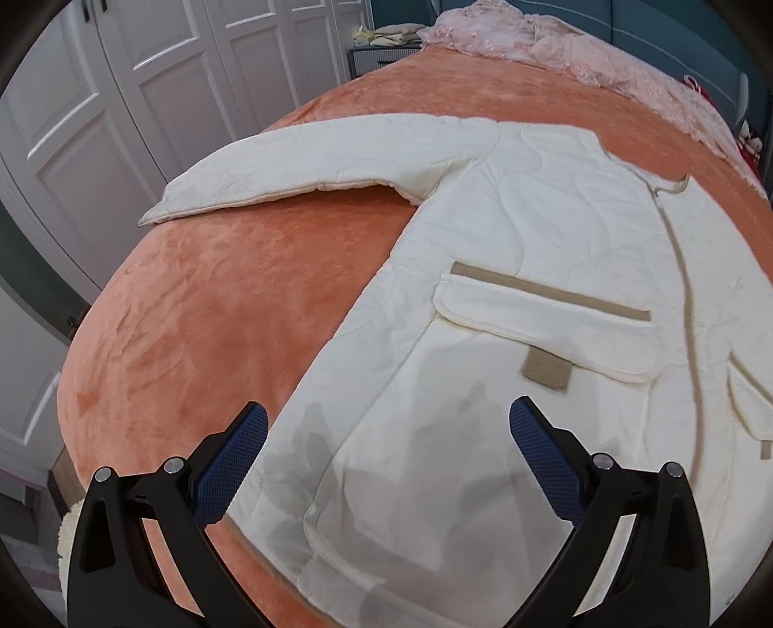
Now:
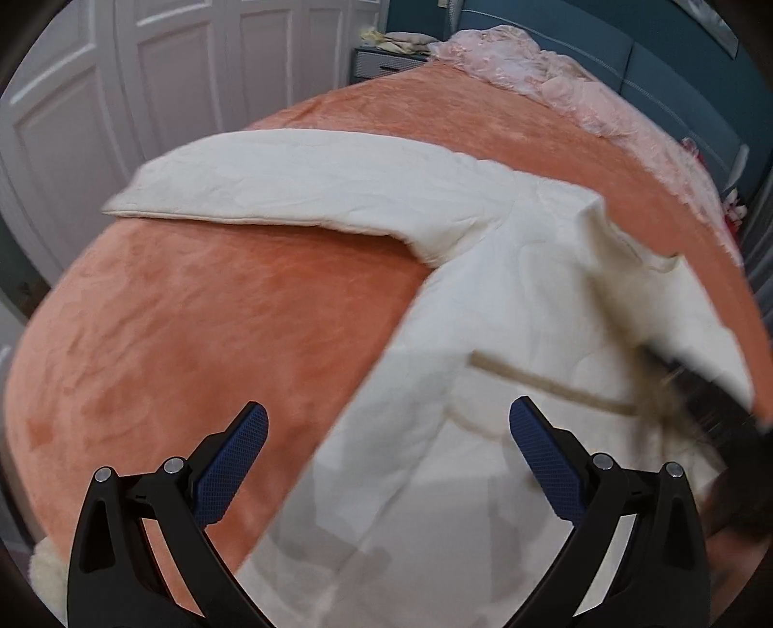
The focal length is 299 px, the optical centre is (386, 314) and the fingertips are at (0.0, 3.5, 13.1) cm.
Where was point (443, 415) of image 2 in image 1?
[429, 317]
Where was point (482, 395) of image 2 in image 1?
[468, 301]
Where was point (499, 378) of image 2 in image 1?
[484, 284]
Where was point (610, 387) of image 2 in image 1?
[615, 289]
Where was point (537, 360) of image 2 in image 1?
[525, 266]
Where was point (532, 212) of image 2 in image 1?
[515, 150]
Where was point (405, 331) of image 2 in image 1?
[392, 254]
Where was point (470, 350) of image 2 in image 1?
[452, 261]
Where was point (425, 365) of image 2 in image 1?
[409, 277]
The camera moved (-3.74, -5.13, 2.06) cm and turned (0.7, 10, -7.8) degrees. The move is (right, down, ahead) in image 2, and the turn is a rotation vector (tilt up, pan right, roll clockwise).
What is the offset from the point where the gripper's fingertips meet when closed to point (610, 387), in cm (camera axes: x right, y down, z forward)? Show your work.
In image 1: (615, 289)
Lens distortion: too large to triangulate
Depth ≈ 17.7 cm
Right of the camera ≈ 17.3 cm
Down from the camera ≈ 5.7 cm
From the fingertips = (right, down, depth) - fingertips = (17.3, 5.7, 17.7) - (0.0, 3.5, 13.1) = (17.3, 2.2, 4.6) cm
Would closing now pinch that exact spot? no
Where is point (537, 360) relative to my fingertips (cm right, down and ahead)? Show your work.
In image 1: (525, 266)
Lens distortion: too large to triangulate
Depth ≈ 18.2 cm
Right of the camera ≈ 10.2 cm
Down from the camera ≈ 3.1 cm
From the fingertips = (right, down, depth) - fingertips = (10.2, 3.1, 18.2) - (0.0, 3.5, 13.1) = (10.2, -0.4, 5.1) cm
Would closing now pinch that exact spot? no
